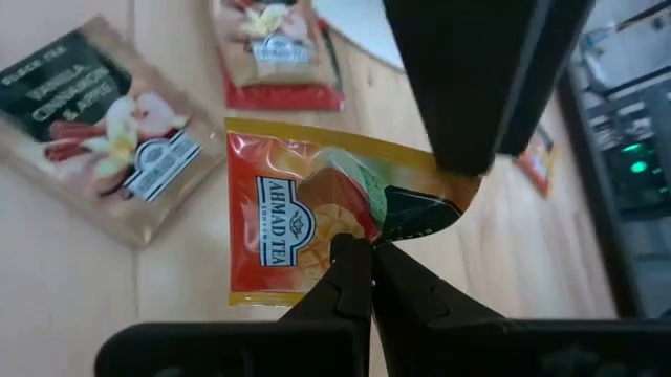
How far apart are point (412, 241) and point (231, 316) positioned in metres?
0.119

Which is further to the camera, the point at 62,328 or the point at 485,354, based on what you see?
the point at 62,328

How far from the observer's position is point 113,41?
144 millimetres

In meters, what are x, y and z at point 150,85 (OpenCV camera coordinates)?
(-0.081, -0.046, 0.148)

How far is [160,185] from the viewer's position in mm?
139

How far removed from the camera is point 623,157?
2189 millimetres

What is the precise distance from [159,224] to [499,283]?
236mm

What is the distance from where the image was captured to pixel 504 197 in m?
0.289

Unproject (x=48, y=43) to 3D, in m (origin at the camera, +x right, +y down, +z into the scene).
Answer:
(-0.111, -0.057, 0.131)

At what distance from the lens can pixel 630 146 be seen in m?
2.174

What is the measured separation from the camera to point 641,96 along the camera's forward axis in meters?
2.316

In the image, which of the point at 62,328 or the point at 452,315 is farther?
the point at 62,328

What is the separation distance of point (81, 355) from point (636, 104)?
3.197 m

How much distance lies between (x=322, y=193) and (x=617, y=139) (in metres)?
3.146

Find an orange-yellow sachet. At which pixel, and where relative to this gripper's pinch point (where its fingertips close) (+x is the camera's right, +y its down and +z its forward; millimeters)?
(304, 226), offset (-21, -7, -1)

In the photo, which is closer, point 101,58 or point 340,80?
point 101,58

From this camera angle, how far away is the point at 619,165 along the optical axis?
2.198m

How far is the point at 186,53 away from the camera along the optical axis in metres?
0.162
